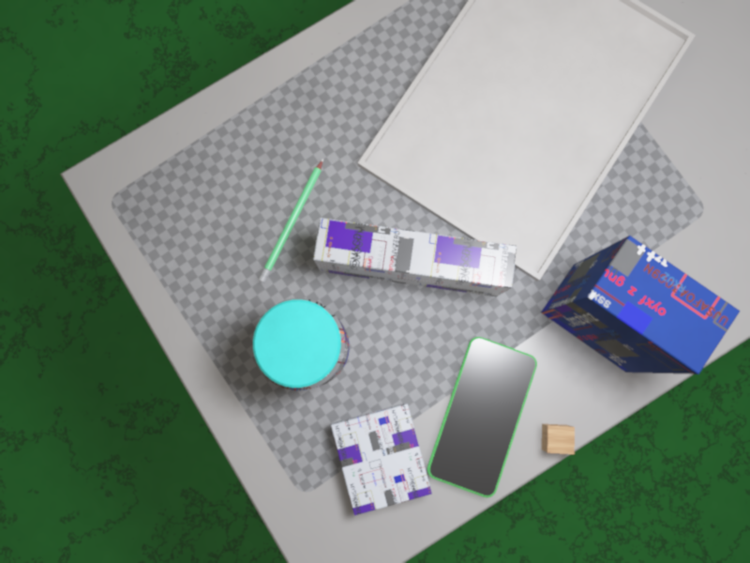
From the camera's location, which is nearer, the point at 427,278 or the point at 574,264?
the point at 427,278

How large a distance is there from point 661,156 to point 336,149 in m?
0.330

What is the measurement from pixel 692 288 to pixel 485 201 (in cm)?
22.9

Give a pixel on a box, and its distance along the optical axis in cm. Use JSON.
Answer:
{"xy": [640, 311], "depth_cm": 53.5}

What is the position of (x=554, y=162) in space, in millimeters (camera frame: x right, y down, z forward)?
(181, -119, 708)

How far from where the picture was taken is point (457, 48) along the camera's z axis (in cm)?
72.3

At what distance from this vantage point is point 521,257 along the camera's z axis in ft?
2.284

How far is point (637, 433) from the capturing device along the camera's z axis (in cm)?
145.3

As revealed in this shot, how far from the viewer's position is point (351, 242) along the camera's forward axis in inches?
24.38

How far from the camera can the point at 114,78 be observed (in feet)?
5.083

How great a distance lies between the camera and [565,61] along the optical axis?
2.364 ft

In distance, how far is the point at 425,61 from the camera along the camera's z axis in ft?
2.376

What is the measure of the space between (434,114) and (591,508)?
1.032 metres

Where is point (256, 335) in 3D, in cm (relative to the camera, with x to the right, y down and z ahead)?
(-9.7, 4.4, 57.6)

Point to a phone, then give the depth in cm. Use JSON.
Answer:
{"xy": [482, 417], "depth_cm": 67.2}

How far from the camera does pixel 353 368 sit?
687mm

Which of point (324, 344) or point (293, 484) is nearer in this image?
point (324, 344)

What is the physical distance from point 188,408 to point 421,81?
3.219 ft

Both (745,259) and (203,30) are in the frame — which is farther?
(203,30)
